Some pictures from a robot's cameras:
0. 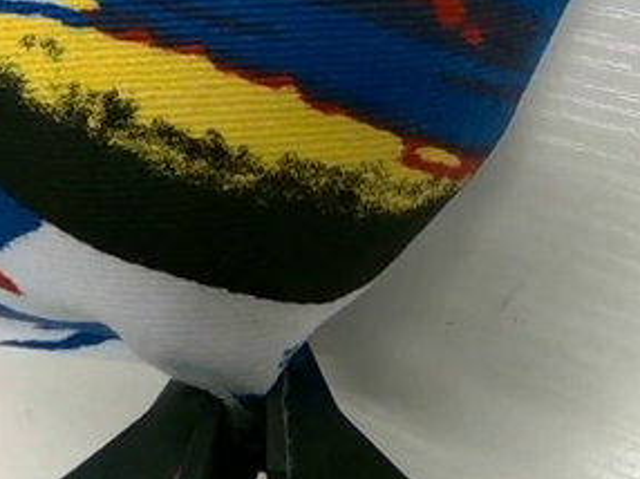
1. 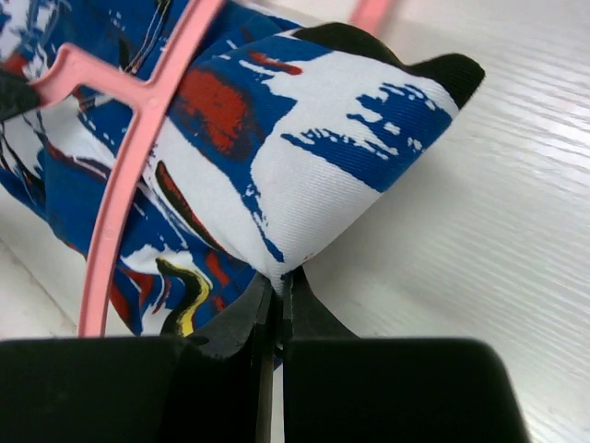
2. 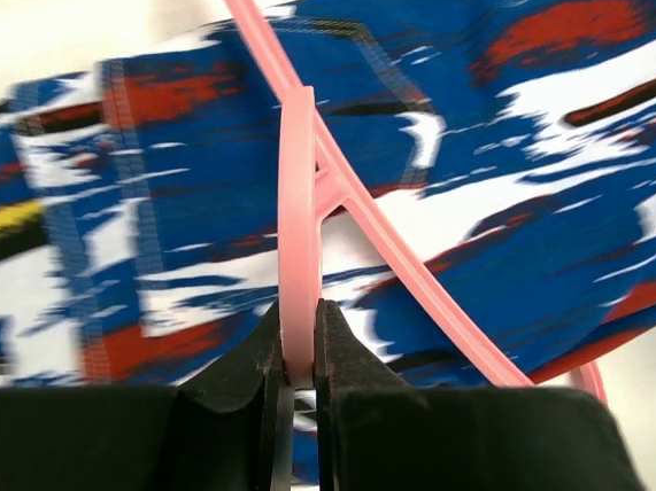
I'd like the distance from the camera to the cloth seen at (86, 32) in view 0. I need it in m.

0.110m

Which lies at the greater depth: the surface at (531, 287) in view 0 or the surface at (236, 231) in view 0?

The surface at (531, 287) in view 0

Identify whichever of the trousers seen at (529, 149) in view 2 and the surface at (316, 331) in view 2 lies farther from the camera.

The trousers seen at (529, 149) in view 2

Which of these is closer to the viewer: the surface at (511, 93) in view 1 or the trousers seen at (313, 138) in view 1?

The trousers seen at (313, 138) in view 1

